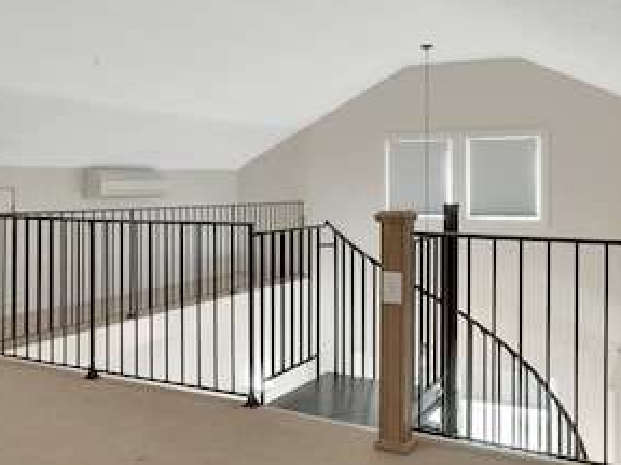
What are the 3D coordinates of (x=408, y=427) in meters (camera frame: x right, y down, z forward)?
(0.44, 0.86, 2.88)

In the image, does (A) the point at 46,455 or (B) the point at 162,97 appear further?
(B) the point at 162,97

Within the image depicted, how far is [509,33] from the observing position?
18.2 feet

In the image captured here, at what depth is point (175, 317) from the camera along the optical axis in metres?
6.05

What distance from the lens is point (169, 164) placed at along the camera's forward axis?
7.74 metres

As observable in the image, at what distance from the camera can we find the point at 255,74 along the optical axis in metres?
6.50

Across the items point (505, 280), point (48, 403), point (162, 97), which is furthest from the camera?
point (505, 280)

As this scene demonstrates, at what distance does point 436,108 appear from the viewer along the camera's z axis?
7.97 m

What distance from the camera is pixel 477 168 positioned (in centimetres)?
791

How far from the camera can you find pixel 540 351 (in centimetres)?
766

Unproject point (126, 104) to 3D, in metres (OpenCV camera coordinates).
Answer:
(-1.59, -1.11, 5.91)

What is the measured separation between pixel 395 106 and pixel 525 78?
1.56 meters

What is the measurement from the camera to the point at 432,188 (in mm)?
8100

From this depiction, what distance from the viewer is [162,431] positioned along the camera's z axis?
126 inches

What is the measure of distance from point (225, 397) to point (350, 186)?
16.8 feet

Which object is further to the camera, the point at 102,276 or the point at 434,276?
the point at 102,276

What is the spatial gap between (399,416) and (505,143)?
554 centimetres

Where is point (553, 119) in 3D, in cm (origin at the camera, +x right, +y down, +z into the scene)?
(268, -124, 732)

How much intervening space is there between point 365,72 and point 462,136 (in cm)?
136

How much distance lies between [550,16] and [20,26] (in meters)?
3.14

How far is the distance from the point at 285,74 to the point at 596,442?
537 centimetres

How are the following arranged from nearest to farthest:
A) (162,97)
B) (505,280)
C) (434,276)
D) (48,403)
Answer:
1. (48,403)
2. (434,276)
3. (162,97)
4. (505,280)

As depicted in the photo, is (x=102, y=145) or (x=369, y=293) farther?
(x=369, y=293)
